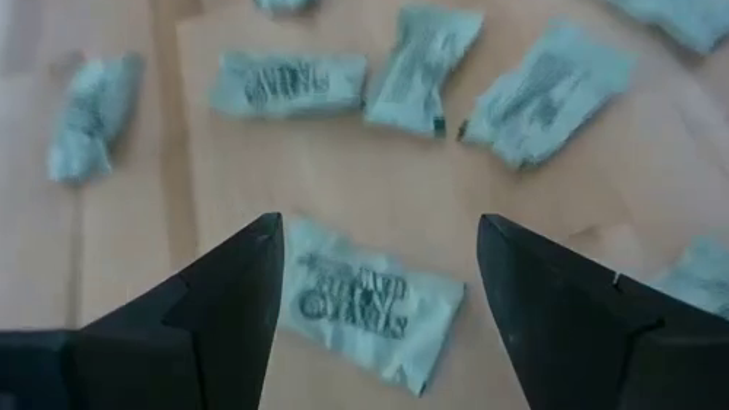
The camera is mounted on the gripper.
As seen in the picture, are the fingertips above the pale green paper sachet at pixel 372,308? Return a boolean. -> True
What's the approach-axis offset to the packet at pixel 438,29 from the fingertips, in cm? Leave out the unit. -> 9.0
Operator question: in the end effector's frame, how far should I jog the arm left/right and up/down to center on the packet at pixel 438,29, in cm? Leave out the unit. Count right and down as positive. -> 2.7, -3.7
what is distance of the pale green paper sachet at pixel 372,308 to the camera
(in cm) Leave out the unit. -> 13.7
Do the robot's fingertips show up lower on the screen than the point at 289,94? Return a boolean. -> True
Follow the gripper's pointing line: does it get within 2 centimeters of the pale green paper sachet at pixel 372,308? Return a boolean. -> False
